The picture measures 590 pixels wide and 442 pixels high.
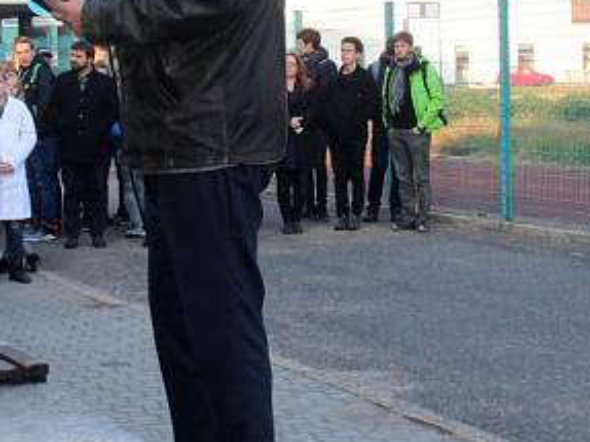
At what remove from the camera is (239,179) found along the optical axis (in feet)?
12.3

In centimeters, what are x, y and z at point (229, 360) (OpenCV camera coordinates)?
(-17, 35, 378)

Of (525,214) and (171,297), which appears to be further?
(525,214)

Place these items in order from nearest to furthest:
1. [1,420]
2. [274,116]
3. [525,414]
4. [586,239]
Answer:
1. [274,116]
2. [1,420]
3. [525,414]
4. [586,239]

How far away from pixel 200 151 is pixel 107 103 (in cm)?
1096

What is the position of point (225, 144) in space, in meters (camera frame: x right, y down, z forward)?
(-0.17, -0.19, 3.72)

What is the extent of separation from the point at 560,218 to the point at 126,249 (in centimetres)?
428

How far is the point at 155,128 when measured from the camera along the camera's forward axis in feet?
12.3

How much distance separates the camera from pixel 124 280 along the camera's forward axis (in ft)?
41.4

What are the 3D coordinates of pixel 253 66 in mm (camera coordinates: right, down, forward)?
(-103, -388, 3739)

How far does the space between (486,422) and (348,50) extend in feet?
30.7

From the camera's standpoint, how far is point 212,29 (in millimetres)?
3624

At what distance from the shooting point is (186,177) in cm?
374

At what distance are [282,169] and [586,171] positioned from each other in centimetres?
312

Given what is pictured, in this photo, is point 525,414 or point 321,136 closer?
point 525,414

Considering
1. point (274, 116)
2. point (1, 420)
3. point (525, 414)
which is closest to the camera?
point (274, 116)

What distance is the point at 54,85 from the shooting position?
14.7m

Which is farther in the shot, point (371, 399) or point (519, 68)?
point (519, 68)

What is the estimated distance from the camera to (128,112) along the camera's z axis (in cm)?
380

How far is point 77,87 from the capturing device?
14.5 m

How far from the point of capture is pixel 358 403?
769cm

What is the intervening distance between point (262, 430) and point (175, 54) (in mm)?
977

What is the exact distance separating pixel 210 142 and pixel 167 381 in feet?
2.36
